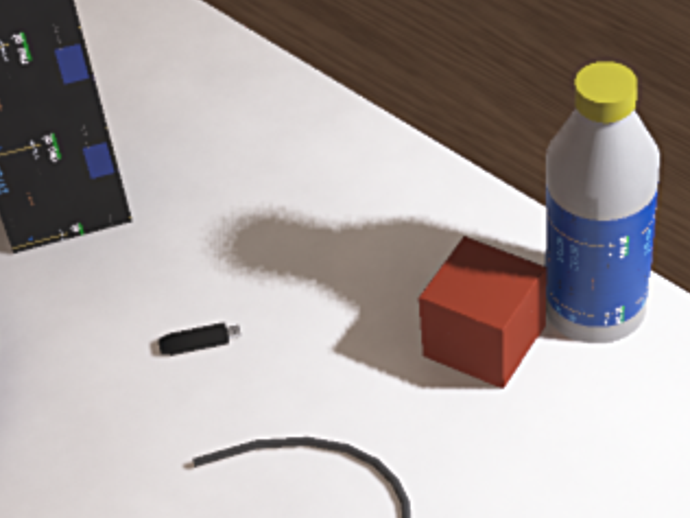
distance from camera to the spot at (337, 95)? No need to be exact.
Answer:
107 cm
distance from camera to the bottle at (601, 210)? No need to be exact.
Answer:
83 cm
distance from camera to the cube at (483, 311)? No need to be exact.
Answer:
87 cm
distance from camera to the box at (18, 57)? No need to be exact.
Answer:
90 cm
distance from camera to the spot at (1, 7)? No need to be exact.
Answer:
87 cm
distance from camera to the spot at (420, 471)? No need to be exact.
Answer:
87 cm
Which has the lower depth value, the spot at (634, 359) or the spot at (540, 171)?
Answer:
The spot at (634, 359)
What is the distance between the camera and the spot at (688, 254)? No need to be exact.
Answer:
196 cm
